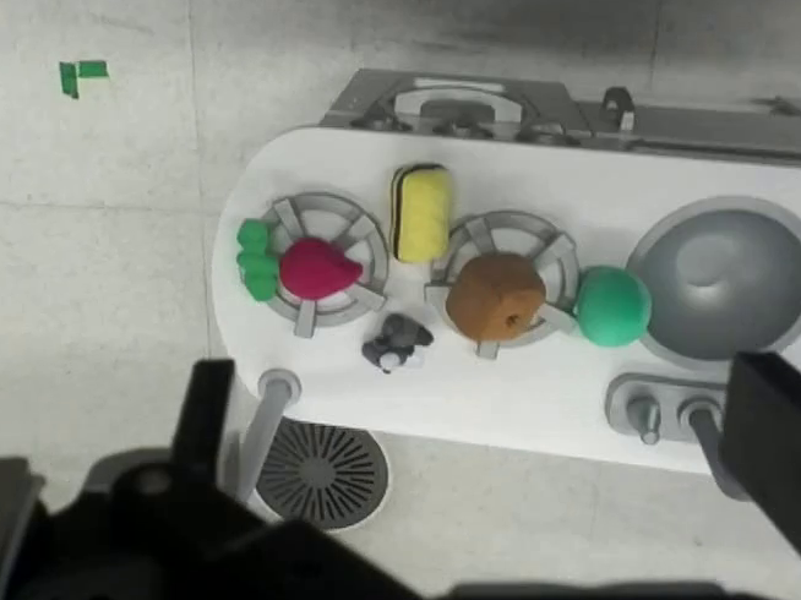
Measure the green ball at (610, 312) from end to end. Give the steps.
True size: about 7.3 cm
Opposite edges: (602, 347), (622, 268)
Apparent size = sqrt((622 - 602)^2 + (347 - 268)^2) = 81 px
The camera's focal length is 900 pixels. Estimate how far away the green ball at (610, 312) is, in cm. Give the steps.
Distance = focal length * true size / apparent size = 900 * 7.3 / 81 = 81.1 cm
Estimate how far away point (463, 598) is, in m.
0.10
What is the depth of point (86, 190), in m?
1.38
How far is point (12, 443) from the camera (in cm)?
159.9
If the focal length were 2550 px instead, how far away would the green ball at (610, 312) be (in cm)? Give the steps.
Distance = focal length * true size / apparent size = 2550 * 7.3 / 81 = 229.8 cm
